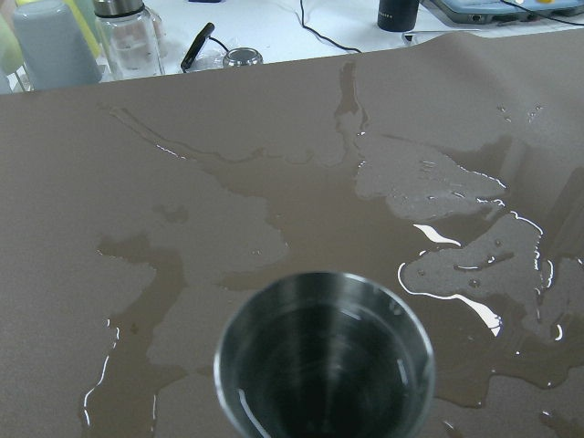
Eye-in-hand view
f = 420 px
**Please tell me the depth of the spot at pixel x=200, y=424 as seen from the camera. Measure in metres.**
0.195 m

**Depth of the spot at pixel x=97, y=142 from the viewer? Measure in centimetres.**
36.0 cm

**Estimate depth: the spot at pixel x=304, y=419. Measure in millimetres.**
122 mm

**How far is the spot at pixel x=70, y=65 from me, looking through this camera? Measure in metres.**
0.461 m

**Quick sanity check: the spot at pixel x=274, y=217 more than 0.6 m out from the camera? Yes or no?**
No

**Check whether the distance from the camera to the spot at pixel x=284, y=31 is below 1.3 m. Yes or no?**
Yes

